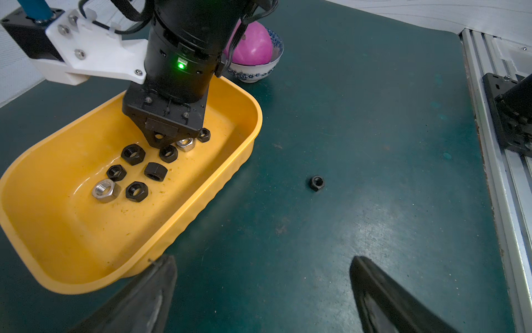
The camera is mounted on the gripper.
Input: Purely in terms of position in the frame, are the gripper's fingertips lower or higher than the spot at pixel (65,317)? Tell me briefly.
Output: In the frame, the gripper's fingertips appear higher than the spot at pixel (65,317).
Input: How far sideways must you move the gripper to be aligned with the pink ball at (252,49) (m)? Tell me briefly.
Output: About 0.015 m to the left, I think.
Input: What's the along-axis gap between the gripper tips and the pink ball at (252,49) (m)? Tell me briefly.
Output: 0.259 m forward.
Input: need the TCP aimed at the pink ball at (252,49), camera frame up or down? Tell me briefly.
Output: Up in the wrist-cam view.
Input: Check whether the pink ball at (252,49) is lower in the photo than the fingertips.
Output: No.
